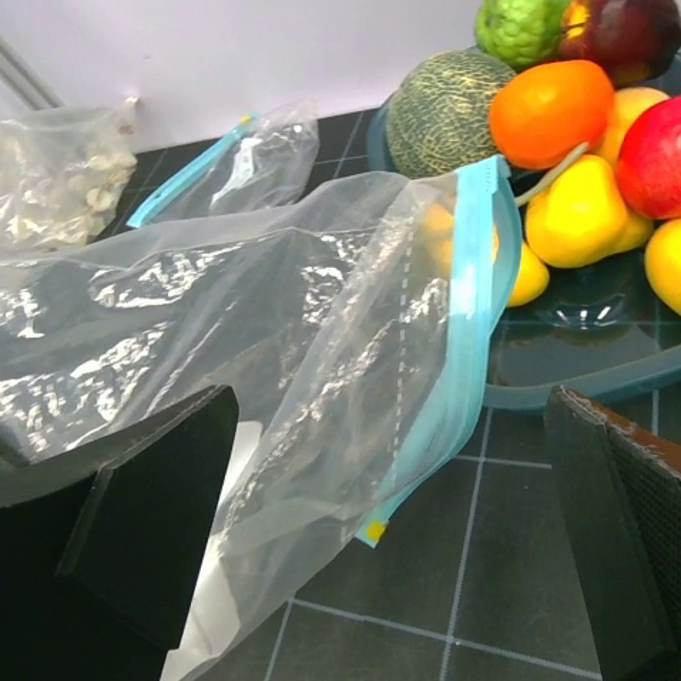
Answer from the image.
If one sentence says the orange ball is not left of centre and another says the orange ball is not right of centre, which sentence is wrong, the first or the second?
The second

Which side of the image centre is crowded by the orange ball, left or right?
Right

